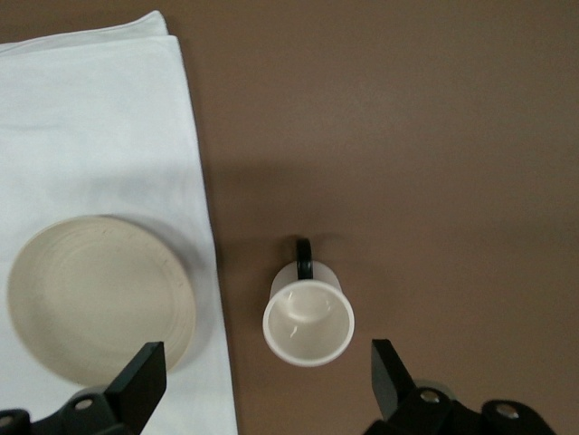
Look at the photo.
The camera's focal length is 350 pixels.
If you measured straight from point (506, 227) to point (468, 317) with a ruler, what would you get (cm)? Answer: 12.4 centimeters
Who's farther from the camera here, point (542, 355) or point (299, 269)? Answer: Point (542, 355)
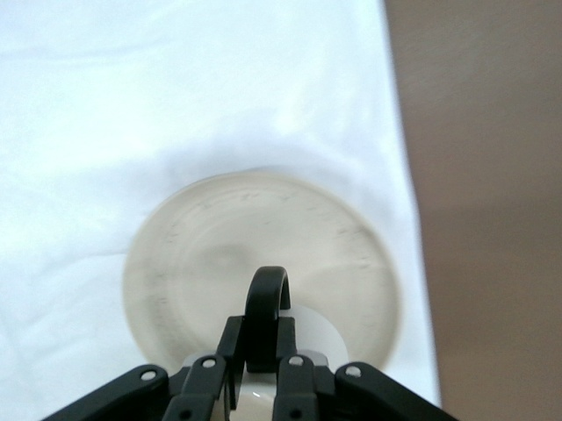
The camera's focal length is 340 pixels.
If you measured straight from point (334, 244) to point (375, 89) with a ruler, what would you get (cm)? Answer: 12.1 centimeters
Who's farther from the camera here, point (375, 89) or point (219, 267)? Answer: Point (219, 267)
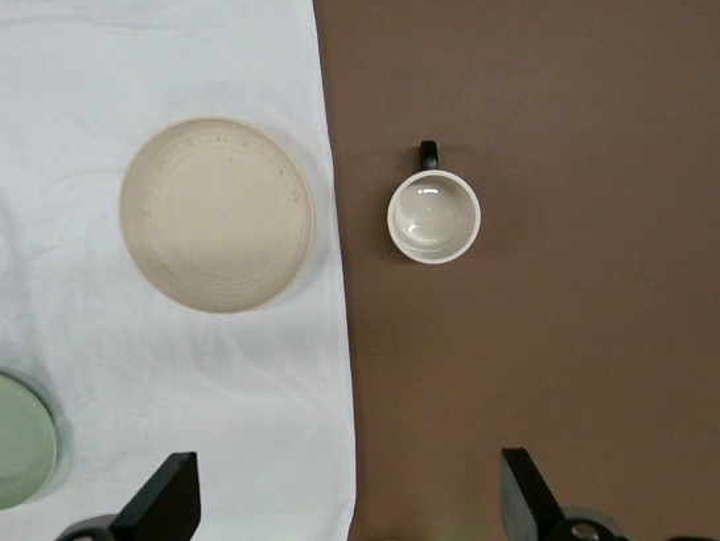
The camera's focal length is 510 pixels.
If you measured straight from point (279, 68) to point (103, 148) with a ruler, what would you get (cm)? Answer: 22.7 centimeters
